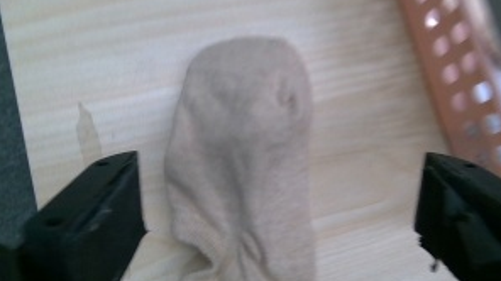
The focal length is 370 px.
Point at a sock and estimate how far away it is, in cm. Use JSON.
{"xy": [246, 197], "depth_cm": 18.1}
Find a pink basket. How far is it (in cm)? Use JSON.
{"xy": [484, 93], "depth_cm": 16.5}
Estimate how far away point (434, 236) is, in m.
0.089
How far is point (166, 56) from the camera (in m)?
0.197
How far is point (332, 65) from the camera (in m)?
0.204
